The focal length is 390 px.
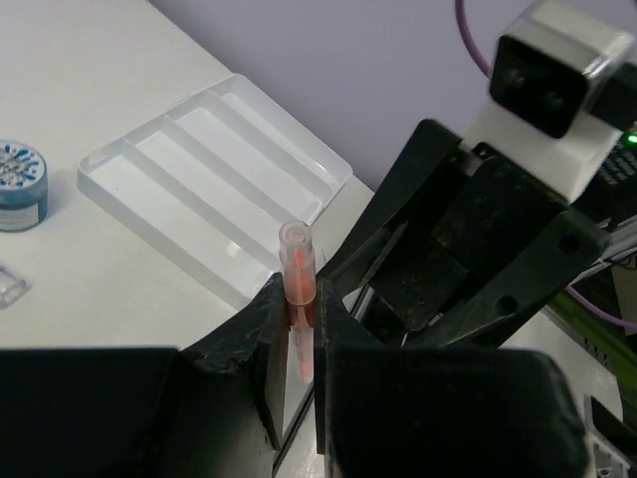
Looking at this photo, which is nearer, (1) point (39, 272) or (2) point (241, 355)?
(2) point (241, 355)

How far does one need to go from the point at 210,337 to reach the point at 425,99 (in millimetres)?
669

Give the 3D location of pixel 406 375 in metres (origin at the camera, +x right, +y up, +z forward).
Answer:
(0.007, -0.011, 0.032)

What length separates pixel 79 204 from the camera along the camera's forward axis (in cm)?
45.2

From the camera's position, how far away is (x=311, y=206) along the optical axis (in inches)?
25.36

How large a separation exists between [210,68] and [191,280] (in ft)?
1.450

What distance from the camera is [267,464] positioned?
0.092 meters

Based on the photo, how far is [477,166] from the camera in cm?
18.4

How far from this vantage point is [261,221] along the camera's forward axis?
0.574 meters

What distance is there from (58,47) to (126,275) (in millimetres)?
381

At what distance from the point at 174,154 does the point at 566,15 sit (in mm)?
511

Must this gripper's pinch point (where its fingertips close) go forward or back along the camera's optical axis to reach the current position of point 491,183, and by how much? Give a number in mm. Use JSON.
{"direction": "forward", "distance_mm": 29}

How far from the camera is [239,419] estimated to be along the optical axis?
6.2 cm

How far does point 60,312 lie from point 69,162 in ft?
0.642

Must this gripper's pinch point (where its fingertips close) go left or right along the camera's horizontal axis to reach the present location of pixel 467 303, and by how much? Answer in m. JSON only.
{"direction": "right", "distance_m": 0.069}

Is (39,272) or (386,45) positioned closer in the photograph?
(39,272)

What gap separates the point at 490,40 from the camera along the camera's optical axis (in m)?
0.581

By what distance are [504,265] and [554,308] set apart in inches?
32.53

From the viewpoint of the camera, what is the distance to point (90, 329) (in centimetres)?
38.9

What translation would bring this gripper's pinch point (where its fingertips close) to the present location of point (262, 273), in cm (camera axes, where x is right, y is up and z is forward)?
(-7.0, -2.5, 37.8)

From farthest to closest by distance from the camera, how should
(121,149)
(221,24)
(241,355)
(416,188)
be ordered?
(221,24) > (121,149) > (416,188) > (241,355)

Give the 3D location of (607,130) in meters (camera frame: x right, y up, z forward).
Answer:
(0.115, 0.044, 0.153)

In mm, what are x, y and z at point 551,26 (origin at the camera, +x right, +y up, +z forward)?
(88, 82, 147)

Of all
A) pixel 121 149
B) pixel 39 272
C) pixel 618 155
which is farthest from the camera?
pixel 121 149

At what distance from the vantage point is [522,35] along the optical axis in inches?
5.81

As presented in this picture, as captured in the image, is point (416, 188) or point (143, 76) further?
point (143, 76)

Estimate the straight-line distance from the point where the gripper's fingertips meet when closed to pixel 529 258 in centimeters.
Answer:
9.4
